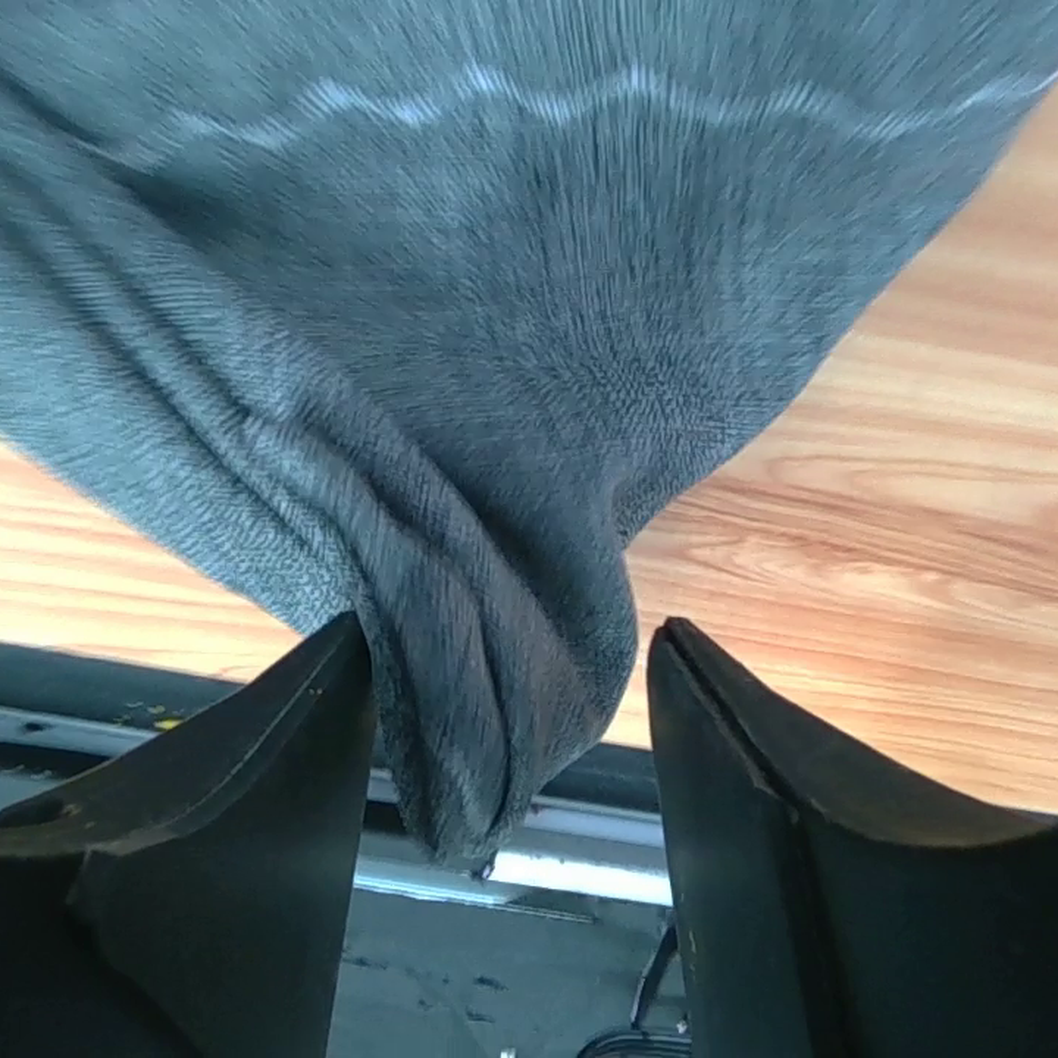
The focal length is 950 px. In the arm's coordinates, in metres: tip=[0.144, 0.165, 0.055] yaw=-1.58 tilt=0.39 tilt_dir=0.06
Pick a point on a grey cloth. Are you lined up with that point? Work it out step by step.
Grey cloth: at (378, 274)
Spot straight below the gripper: (509, 634)
Error right in the image ≈ -0.022 m
Error up in the image ≈ 0.048 m
Image right, in the arm's axes = (cos(yaw), sin(yaw)) = (cos(-1.58), sin(-1.58)) = (-0.009, -1.000)
Image up, in the arm's axes = (-sin(yaw), cos(yaw)) = (1.000, -0.009)
Move = error right · image right + error up · image up = -0.022 · (-0.009, -1.000) + 0.048 · (1.000, -0.009) = (0.048, 0.022) m
Target = tip + move = (0.144, 0.165) + (0.048, 0.022) = (0.192, 0.187) m
Length of the move = √(0.048² + 0.022²) = 0.053 m
Lined up (within 0.02 m)? 0.053 ≥ 0.02, so no
